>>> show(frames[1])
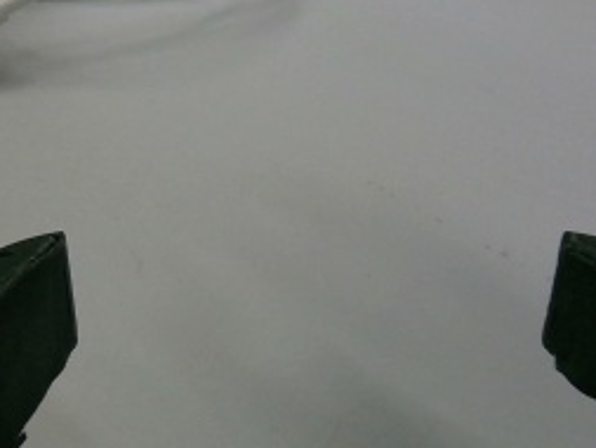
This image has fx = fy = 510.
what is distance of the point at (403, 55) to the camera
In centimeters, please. 24.8 cm
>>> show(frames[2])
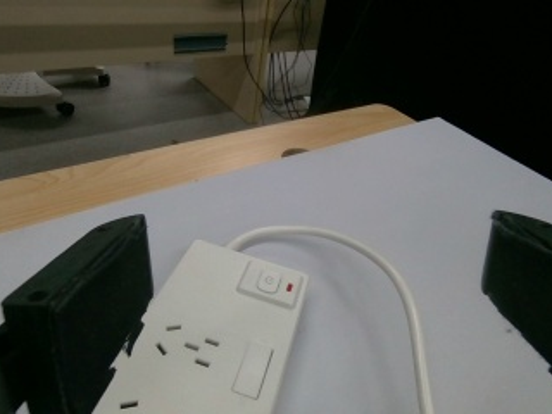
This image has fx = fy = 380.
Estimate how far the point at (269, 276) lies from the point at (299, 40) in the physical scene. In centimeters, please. 155.1 cm
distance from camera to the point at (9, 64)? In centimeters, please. 110.5 cm
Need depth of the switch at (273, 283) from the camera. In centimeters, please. 23.9 cm
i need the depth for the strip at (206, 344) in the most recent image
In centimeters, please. 20.4 cm
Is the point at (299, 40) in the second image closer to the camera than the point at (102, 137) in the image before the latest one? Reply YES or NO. NO
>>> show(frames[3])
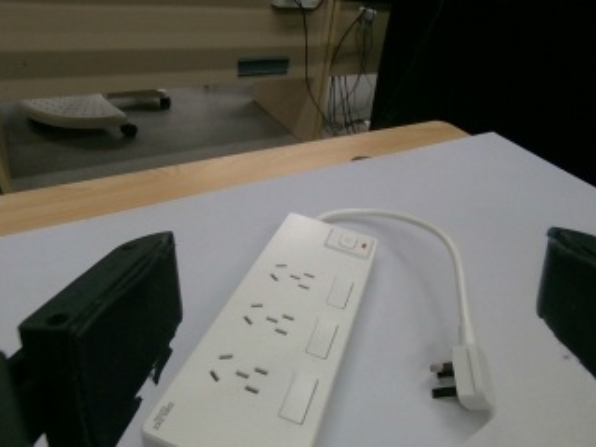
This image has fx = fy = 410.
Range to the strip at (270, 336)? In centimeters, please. 25.9 cm
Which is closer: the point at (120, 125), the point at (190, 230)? The point at (190, 230)
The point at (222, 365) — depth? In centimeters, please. 24.0 cm
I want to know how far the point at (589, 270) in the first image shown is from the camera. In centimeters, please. 8.5 cm
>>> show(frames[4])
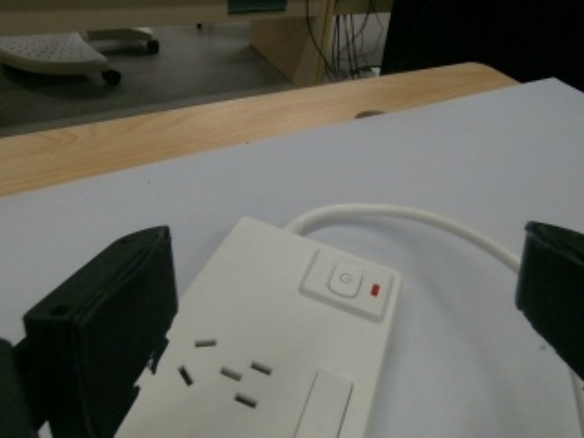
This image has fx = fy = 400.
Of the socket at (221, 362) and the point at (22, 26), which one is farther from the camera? The point at (22, 26)
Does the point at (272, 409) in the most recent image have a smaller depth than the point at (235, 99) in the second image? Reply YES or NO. YES
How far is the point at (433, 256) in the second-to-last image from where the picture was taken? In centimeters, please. 37.9 cm
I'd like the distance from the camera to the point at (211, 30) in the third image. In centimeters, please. 135.8 cm
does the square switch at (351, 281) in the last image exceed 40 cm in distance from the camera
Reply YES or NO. NO
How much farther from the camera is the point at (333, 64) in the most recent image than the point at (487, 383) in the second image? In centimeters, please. 140.6 cm
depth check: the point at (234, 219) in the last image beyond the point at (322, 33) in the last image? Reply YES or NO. NO
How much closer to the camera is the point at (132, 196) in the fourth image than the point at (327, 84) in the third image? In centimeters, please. 144.6 cm
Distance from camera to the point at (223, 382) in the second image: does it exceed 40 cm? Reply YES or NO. NO
